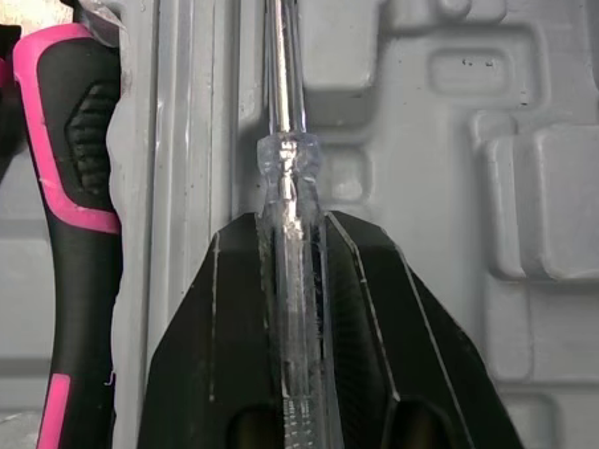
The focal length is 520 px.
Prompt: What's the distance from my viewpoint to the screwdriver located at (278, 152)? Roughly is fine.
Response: 0.10 m

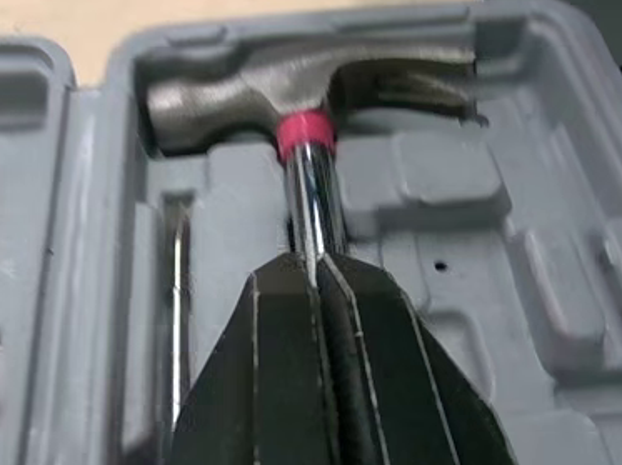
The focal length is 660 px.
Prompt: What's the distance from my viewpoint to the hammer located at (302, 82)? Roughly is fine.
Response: 0.15 m

